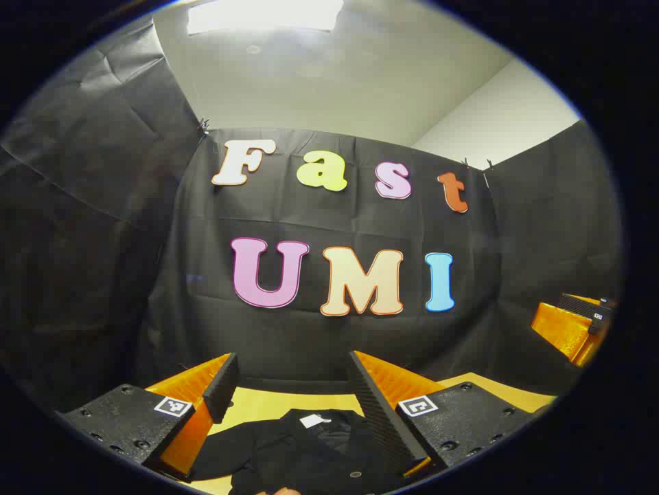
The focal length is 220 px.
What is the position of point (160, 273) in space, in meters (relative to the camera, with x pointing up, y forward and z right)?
(-0.126, 0.715, -0.708)

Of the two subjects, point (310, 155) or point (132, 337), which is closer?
point (132, 337)

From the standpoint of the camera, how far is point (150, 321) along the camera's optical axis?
61.0cm

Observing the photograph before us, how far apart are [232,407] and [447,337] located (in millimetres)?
863

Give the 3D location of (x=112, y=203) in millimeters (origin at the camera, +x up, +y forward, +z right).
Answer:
(155, 385, -630)

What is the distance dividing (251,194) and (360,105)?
6.008ft

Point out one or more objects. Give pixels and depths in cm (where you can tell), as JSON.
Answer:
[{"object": "sleeve", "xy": [227, 447]}, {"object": "white neck label", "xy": [314, 421]}, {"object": "dark garment", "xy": [303, 447]}, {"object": "yellow table", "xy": [268, 402], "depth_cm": 46.5}]

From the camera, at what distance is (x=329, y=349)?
28.73 inches

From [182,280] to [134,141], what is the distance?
666 millimetres

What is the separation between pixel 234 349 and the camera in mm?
693

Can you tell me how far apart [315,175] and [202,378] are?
3.139ft

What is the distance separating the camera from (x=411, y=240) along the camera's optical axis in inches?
34.85

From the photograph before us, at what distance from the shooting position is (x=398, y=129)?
2.137m

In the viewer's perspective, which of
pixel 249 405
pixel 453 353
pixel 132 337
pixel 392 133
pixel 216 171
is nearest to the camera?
pixel 249 405

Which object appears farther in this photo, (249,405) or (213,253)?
(213,253)

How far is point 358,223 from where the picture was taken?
0.885 m

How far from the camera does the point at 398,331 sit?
76.9 centimetres

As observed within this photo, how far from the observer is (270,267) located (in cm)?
79.8
